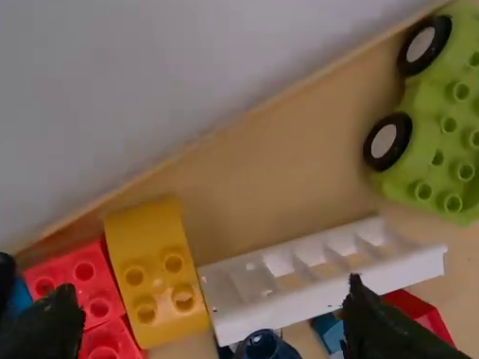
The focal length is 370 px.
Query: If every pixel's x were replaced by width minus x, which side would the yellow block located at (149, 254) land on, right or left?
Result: right
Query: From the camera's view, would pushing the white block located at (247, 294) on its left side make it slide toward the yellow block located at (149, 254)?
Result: no
